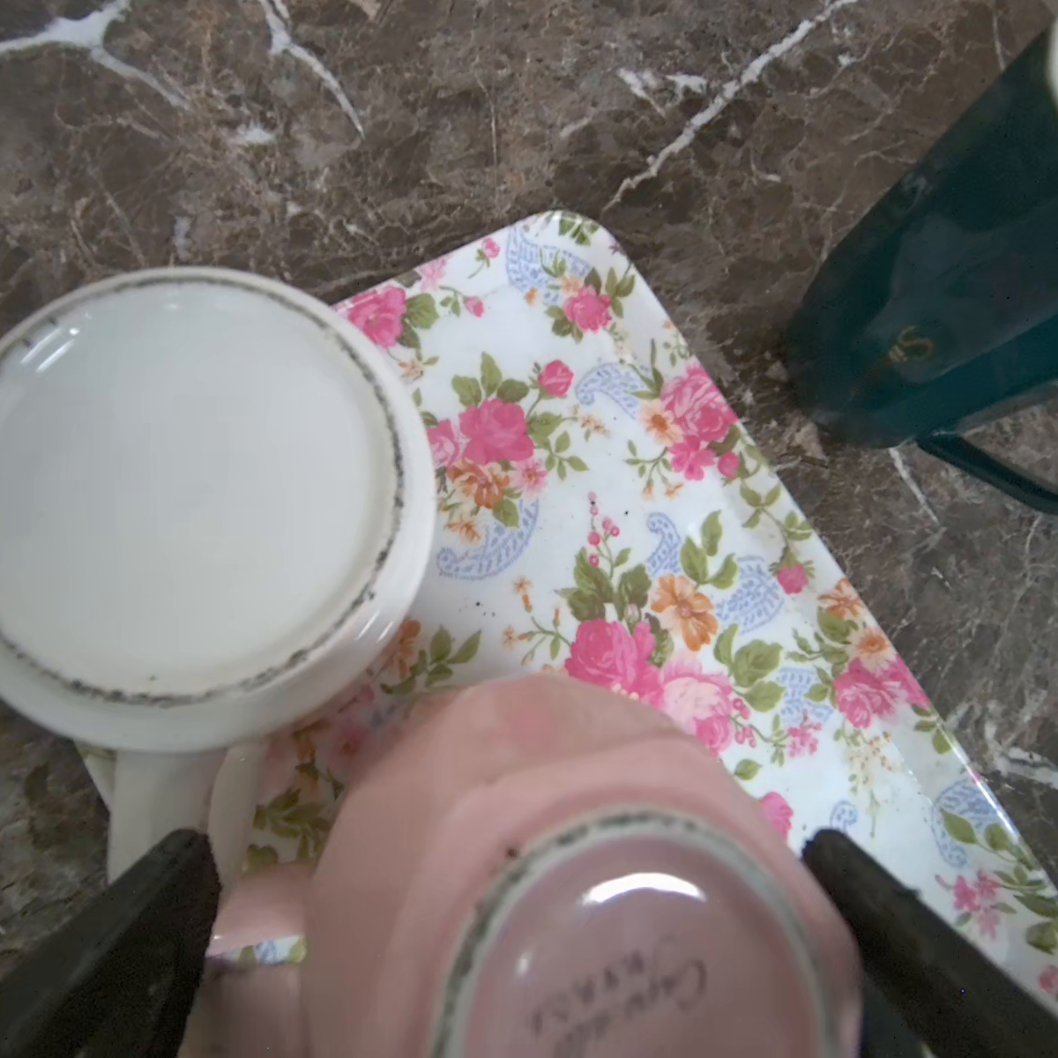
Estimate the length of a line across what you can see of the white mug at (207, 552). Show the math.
Actual span ≈ 7.7 cm
Endpoints: (40, 309), (315, 710)
Span in the image = √((315 - 40)² + (710 - 309)²) = 486 px
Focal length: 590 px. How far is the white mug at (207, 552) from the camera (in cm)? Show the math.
Depth = focal length · actual span / span in the image = 590 · 7.7 / 486 = 9.3 cm
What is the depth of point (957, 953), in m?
0.067
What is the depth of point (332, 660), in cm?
9.8
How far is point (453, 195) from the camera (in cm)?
22.6
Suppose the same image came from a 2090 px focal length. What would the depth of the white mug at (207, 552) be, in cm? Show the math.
Depth = focal length · actual span / span in the image = 2090 · 7.7 / 486 = 33.1 cm
